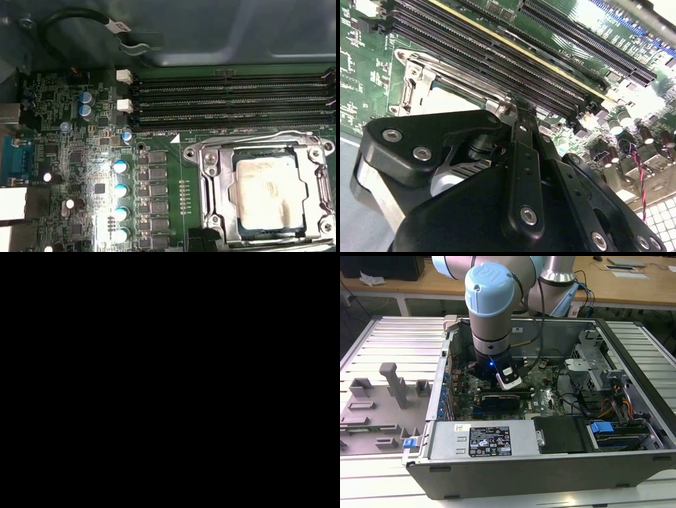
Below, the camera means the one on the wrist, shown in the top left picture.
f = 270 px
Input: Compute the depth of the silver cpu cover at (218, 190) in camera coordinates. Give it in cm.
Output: About 16.4 cm.
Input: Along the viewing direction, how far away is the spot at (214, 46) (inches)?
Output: About 7.0 in.
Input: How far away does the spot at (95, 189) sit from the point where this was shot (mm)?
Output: About 171 mm.
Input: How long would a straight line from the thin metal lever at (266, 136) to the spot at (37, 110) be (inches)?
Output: About 6.1 in.
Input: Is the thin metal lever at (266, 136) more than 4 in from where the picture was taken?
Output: Yes.
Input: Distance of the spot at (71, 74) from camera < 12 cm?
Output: No.
